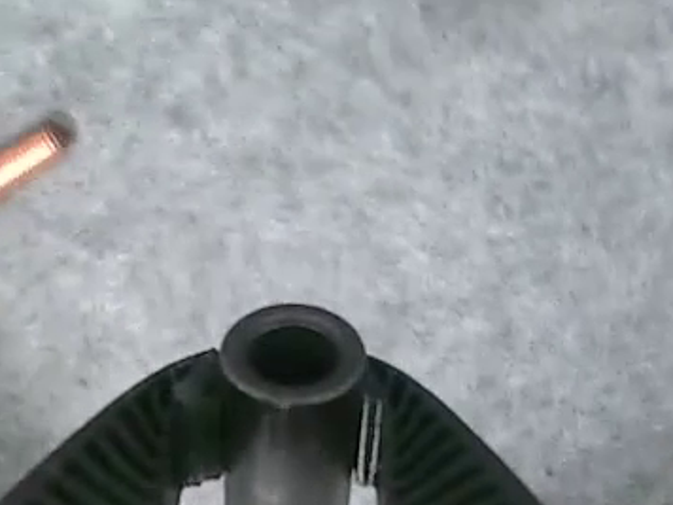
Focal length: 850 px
Looking through the camera, the spot at <416, 365> is about twenty-four centimetres away.
Looking at the spot at <475, 10> and the spot at <86, 415>, what sits nearer the lens is the spot at <475, 10>.
The depth of the spot at <388, 53> is twenty-one centimetres.
Seen from the camera, the spot at <594, 237> lies at a depth of twenty-three centimetres.
